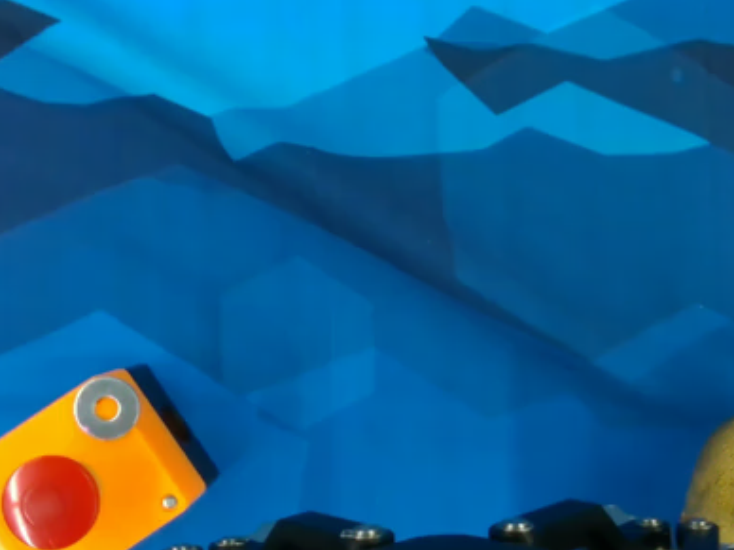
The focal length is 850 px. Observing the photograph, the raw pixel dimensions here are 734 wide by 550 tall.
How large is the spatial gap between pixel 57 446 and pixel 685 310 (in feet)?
1.002

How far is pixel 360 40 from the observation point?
1.450ft

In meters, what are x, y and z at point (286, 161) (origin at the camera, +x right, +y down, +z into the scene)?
(-0.039, -0.056, 0.427)

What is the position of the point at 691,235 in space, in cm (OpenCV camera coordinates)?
(16.7, -2.1, 42.8)

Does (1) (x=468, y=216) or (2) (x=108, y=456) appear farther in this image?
(1) (x=468, y=216)

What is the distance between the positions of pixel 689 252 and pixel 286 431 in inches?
8.95

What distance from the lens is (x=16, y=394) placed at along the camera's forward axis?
17.83 inches

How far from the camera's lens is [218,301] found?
0.447 meters

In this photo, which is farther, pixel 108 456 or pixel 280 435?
pixel 280 435

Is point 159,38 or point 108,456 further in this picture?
point 159,38

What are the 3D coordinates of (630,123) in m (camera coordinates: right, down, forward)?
(0.136, -0.078, 0.432)

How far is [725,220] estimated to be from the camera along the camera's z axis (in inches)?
16.80

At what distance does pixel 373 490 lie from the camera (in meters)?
0.440

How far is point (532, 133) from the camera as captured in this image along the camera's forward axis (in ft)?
1.428

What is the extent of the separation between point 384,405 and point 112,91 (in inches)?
8.16

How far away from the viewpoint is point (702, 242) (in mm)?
427

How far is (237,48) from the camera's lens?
44.5cm

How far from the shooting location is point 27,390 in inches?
17.82

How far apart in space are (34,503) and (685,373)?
310 millimetres

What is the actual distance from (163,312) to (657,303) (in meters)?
0.253

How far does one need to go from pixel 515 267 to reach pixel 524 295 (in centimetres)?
1.5
